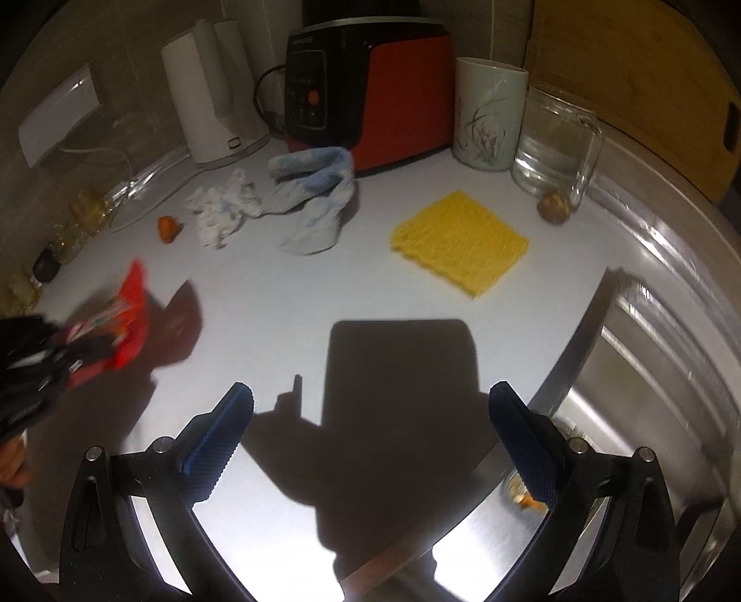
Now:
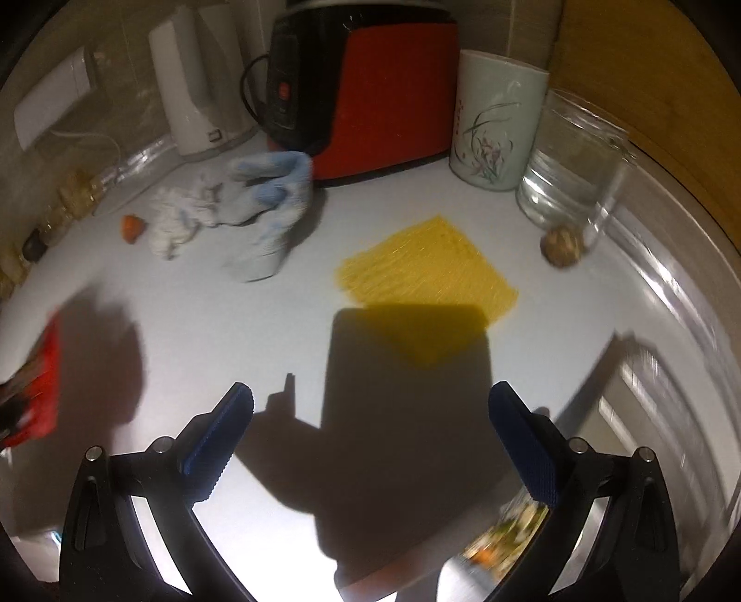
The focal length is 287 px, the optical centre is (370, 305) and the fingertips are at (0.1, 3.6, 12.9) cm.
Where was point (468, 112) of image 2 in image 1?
[468, 108]
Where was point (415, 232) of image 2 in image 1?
[442, 203]
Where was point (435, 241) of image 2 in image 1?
[460, 209]
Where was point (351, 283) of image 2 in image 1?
[404, 243]
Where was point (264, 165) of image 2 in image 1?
[306, 159]
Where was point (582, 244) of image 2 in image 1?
[570, 203]
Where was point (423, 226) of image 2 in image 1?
[448, 198]
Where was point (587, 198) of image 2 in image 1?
[568, 169]
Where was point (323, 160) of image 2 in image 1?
[354, 154]
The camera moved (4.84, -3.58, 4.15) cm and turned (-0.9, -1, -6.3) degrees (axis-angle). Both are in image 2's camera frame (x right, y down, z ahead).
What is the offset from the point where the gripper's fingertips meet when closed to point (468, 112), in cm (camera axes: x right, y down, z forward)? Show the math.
Same point in image 1: (468, 108)
Lens distortion: too large to triangulate
Estimated depth ≈ 20.4 cm
Right of the camera ≈ 8.9 cm
Down from the camera ≈ -17.5 cm
From the fingertips = (right, down, depth) − fingertips = (8.9, -17.5, 20.4) − (0.1, 3.6, 12.9) = (8.8, -21.1, 7.5) cm
Would the fingertips close on that exact spot? no
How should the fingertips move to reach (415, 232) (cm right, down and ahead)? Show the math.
Same point in image 1: (442, 203)
Lens distortion: too large to triangulate
Estimated depth ≈ 20.0 cm
Right of the camera ≈ 3.2 cm
Down from the camera ≈ -5.3 cm
From the fingertips = (right, down, depth) − fingertips = (3.2, -5.3, 20.0) − (0.1, 3.6, 12.9) = (3.1, -8.9, 7.1) cm
Would the fingertips close on that exact spot? no
